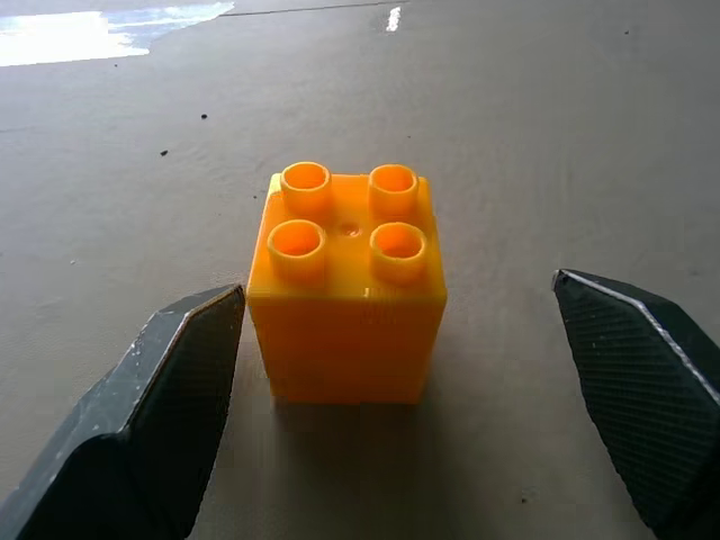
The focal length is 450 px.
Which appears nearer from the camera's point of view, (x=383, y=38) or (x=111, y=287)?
(x=111, y=287)

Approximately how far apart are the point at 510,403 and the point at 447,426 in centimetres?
1.6

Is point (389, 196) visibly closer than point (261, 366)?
Yes

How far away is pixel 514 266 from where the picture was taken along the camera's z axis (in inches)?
4.97

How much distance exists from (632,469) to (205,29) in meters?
0.268

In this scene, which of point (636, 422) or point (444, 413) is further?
point (444, 413)

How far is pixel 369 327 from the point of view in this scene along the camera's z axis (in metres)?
0.081

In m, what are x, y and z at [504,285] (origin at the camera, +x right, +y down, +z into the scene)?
(0.040, 0.004, 0.122)

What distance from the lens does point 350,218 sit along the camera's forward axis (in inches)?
3.41

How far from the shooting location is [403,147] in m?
0.166

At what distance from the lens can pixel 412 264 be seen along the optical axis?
74 millimetres

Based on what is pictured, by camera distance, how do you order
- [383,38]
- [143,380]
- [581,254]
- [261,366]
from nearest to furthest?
[143,380] → [261,366] → [581,254] → [383,38]

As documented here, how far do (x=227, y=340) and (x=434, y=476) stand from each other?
0.050 metres

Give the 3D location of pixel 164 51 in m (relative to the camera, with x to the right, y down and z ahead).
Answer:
(-0.098, -0.111, 0.221)

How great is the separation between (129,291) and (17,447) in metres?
0.043

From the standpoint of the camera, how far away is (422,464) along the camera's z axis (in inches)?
3.61

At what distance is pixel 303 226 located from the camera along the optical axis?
7.9 centimetres

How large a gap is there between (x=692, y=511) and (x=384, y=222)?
0.065 meters

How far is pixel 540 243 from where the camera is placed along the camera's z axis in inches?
5.19

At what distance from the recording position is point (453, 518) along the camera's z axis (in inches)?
3.33

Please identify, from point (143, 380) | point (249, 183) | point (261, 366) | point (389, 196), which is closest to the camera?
point (143, 380)

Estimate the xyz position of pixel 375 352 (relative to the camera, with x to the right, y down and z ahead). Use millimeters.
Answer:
(3, 16, 86)
